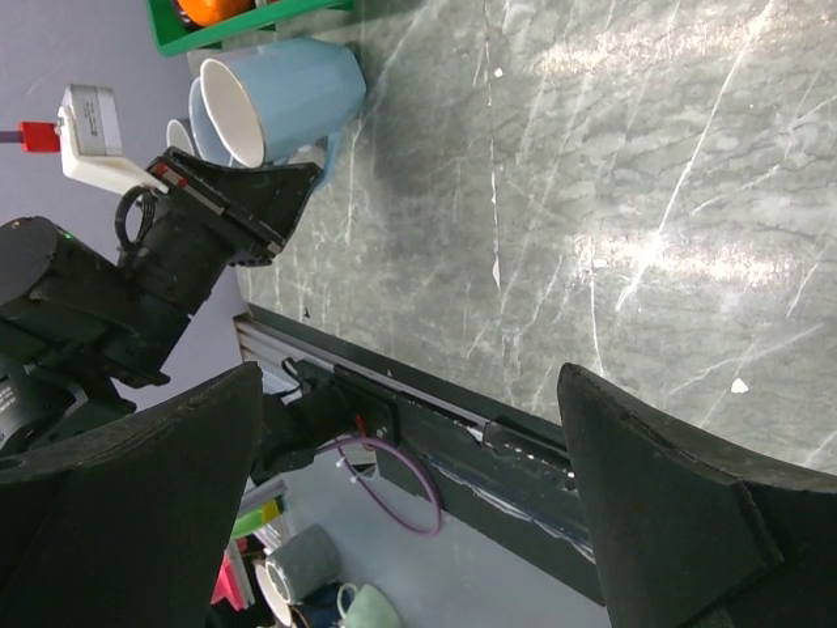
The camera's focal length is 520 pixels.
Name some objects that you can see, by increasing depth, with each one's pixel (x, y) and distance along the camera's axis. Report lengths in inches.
light blue mug: [283, 98], 14.7 in
green plastic basket: [170, 38], 22.4 in
gray mug: [309, 560], 31.0 in
white cup: [279, 606], 33.6 in

